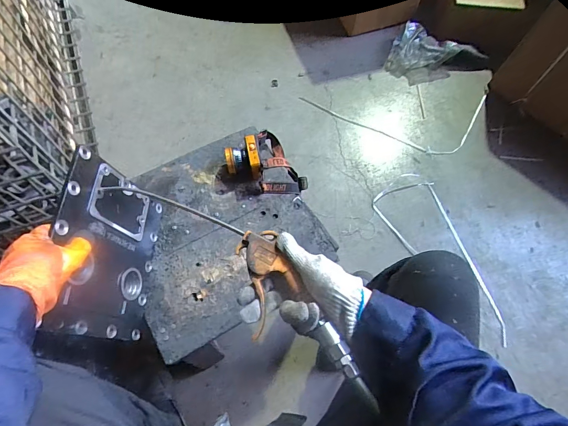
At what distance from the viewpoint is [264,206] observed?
684mm

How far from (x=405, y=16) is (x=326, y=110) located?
0.513 metres

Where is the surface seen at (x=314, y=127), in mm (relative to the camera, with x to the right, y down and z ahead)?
(101, -278, 1126)

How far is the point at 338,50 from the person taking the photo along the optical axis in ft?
4.223

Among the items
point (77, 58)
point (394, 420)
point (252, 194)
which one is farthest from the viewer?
point (77, 58)

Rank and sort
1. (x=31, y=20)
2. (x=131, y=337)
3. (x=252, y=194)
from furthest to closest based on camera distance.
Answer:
(x=31, y=20), (x=252, y=194), (x=131, y=337)

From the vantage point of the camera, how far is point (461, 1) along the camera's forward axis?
3.924 feet

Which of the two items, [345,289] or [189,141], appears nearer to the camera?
[345,289]

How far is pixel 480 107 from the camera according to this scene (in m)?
1.185

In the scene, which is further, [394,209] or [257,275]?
[394,209]

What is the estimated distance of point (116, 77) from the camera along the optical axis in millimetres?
1187

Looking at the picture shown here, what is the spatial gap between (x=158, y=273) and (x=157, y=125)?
0.661 m

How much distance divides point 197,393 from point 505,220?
94.6cm

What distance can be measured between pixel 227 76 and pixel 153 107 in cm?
27.4

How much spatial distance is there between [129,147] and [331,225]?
26.36 inches

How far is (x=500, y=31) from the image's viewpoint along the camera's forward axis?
1210 millimetres

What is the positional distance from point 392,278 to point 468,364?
0.191m

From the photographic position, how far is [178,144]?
108.7cm

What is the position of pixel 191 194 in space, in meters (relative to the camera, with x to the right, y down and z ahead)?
(-0.184, -0.036, 0.690)

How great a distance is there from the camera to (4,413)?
26.8 centimetres

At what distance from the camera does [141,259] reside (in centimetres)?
63.3

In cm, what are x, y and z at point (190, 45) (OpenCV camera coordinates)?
(-34.1, -60.8, 125.2)

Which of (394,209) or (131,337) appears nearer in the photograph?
(131,337)
